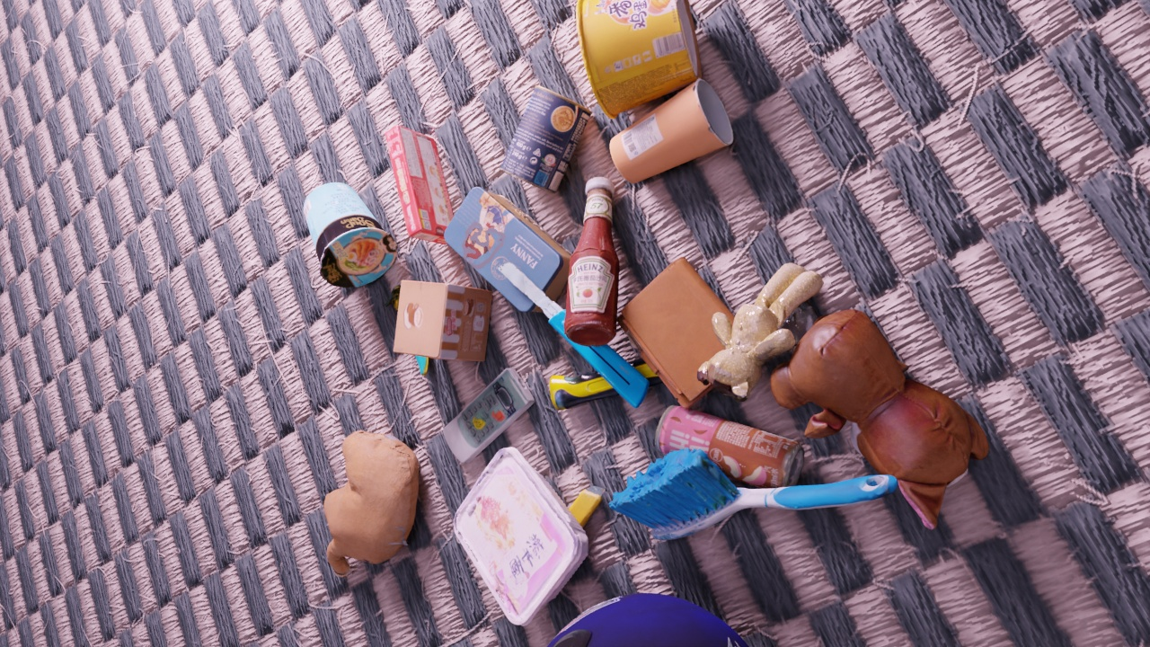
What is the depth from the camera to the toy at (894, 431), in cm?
77.1
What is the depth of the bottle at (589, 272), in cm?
93.7
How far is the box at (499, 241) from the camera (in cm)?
102.0
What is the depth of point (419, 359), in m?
1.100
